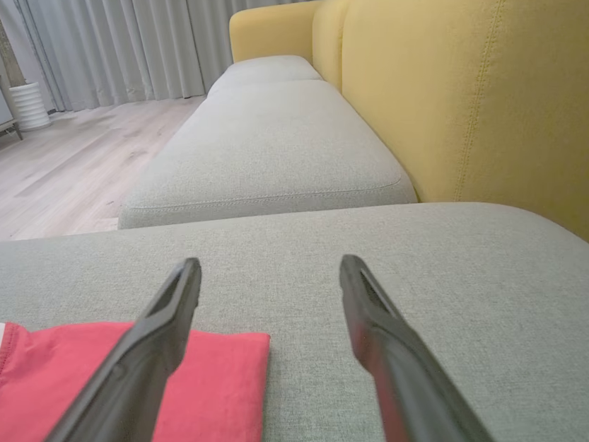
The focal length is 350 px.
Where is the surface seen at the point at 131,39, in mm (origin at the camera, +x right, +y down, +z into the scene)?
(-1561, -1734, 3275)

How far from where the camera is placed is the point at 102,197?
1.497m

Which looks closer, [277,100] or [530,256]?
[530,256]

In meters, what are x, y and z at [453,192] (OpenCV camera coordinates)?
(0.262, -0.047, 0.602)

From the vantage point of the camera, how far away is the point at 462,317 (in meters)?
0.288

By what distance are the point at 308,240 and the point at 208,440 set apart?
0.245m

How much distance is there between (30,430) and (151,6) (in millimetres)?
3804

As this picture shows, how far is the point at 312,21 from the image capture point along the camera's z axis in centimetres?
248.7

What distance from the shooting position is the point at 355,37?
1.216 meters

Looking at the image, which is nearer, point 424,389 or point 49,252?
point 424,389

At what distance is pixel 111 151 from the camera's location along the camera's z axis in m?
2.095

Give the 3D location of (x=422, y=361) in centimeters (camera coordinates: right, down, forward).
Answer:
(2.6, 2.9, 7.1)

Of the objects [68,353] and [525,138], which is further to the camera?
[525,138]

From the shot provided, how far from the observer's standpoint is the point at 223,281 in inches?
13.06

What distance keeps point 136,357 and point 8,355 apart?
23.7cm

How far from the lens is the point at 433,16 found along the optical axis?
0.610m

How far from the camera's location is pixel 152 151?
80.10 inches

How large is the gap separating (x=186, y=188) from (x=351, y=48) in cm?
95.5

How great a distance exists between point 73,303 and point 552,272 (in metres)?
0.455

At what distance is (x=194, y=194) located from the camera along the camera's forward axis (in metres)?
0.622

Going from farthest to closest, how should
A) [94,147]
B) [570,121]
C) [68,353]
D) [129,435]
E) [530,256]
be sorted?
[94,147], [570,121], [530,256], [68,353], [129,435]

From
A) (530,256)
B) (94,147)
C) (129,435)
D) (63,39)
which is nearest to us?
(129,435)

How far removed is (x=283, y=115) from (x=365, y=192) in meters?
0.426
